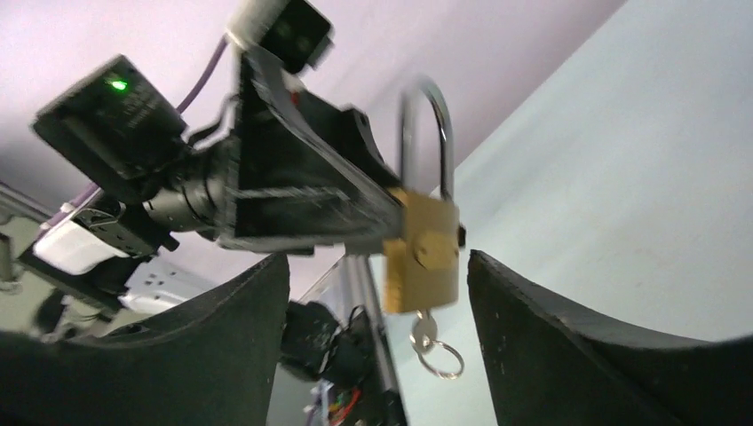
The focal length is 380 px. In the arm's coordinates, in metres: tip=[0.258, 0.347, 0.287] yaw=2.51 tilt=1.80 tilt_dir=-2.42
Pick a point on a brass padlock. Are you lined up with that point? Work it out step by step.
Brass padlock: pixel (422, 253)
Spot straight below the gripper: (399, 275)
Error right in the image ≈ 0.010 m
Error up in the image ≈ 0.010 m
Image right, in the arm's axes = (cos(yaw), sin(yaw)) = (cos(2.51), sin(2.51)) = (-0.807, 0.590)
Image up, in the arm's axes = (-sin(yaw), cos(yaw)) = (-0.590, -0.807)
Move = error right × image right + error up × image up = 0.010 × (-0.807, 0.590) + 0.010 × (-0.590, -0.807) = (-0.014, -0.002) m
New position = tip + move = (0.258, 0.347) + (-0.014, -0.002) = (0.244, 0.345) m
Distance to move = √((-0.014)² + (-0.002)²) = 0.014 m
Lined up (within 0.02 m)? 0.014 < 0.02, so yes
